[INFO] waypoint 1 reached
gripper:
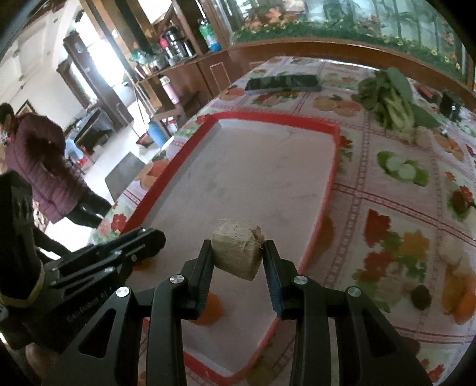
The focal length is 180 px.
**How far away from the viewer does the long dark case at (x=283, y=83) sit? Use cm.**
about 32.5 centimetres

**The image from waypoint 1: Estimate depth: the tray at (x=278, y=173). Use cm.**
about 20.8 centimetres

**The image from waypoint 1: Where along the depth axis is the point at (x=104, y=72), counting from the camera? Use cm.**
about 226.5 centimetres

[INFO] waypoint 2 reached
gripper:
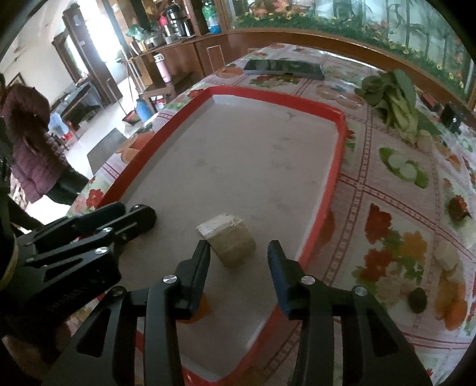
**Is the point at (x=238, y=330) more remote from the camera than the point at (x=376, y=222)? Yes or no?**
no

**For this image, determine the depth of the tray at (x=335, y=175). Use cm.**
about 13.1 centimetres

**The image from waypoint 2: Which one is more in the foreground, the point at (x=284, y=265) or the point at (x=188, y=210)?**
the point at (x=284, y=265)

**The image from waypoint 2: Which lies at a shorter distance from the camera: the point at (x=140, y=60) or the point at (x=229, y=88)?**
the point at (x=229, y=88)

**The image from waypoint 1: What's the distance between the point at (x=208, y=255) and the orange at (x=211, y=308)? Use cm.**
about 6.0 centimetres

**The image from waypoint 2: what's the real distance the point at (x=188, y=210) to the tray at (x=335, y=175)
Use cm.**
about 13.4 centimetres

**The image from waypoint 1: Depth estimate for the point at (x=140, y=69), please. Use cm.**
about 129.0 centimetres

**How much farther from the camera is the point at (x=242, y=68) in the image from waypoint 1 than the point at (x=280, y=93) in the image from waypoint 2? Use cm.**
89.3 centimetres

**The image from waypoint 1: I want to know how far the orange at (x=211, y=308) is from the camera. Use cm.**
about 12.4 centimetres

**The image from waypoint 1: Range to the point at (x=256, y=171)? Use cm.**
about 22.0 centimetres

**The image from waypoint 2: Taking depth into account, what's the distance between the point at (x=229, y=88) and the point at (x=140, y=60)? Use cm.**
about 185.5 centimetres

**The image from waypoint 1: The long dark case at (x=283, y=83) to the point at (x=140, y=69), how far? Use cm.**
about 175.0 centimetres

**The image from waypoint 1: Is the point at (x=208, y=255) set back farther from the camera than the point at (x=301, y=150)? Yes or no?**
no

